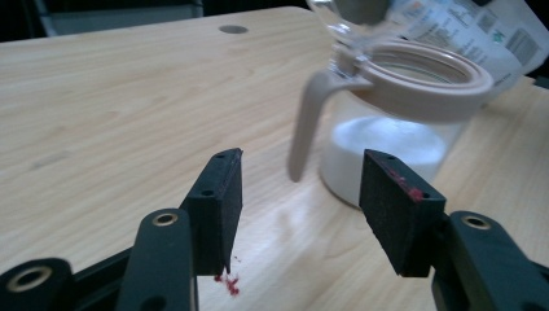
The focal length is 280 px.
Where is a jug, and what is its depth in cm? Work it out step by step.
Pixel: (408, 88)
Opposite edges: (303, 92), (471, 115)
Size in pixels = sqrt((471 - 303)^2 + (115 - 92)^2) = 170 px
Actual size ≈ 8.6 cm
Distance from the camera = focal length * actual size / size in pixels = 280 * 8.6 / 170 = 14.2 cm
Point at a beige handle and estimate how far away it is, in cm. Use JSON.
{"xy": [325, 83], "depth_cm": 14.0}
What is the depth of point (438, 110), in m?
0.136
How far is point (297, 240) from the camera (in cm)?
16.9
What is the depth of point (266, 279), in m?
0.149
